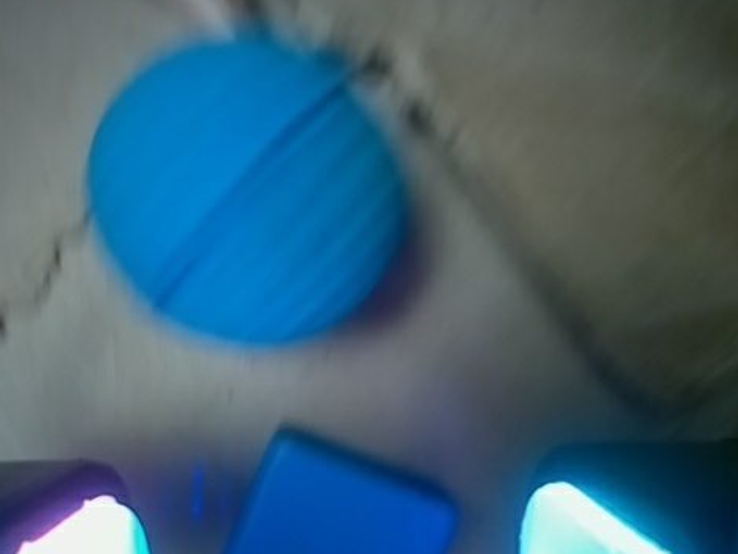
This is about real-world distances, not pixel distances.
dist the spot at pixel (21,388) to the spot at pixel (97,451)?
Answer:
As the crow flies, the spot at pixel (21,388) to the spot at pixel (97,451) is 0.018 meters.
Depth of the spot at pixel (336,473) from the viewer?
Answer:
The range from the camera to the spot at pixel (336,473) is 0.075 meters.
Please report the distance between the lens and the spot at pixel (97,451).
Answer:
The spot at pixel (97,451) is at a depth of 0.082 meters.
